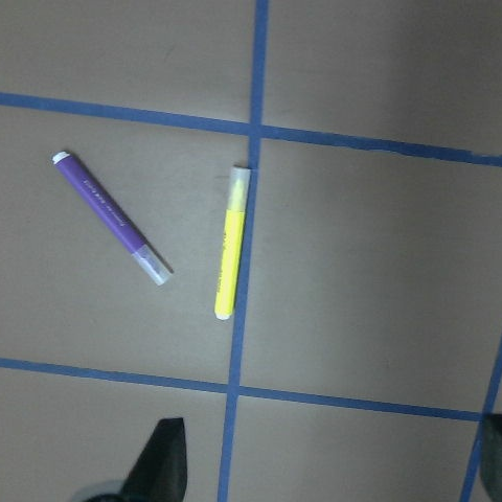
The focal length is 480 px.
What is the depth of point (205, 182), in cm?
40.4
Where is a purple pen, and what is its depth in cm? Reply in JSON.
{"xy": [76, 175], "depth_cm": 39.4}
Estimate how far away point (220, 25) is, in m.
0.37
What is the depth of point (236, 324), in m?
0.44
